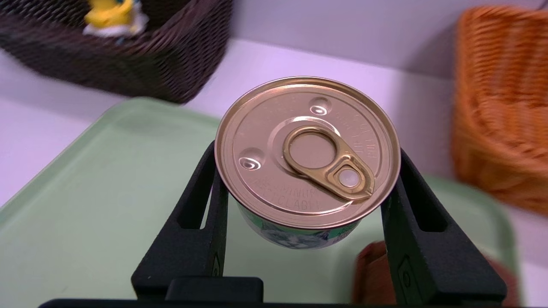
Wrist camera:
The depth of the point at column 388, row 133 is 11 cm.
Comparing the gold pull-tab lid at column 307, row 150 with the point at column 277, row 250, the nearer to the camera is the gold pull-tab lid at column 307, row 150.
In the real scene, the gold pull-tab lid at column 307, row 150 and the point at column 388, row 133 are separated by 3 cm, point to point.
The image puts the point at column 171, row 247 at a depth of 8 cm.
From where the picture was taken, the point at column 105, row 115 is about 29 cm away.
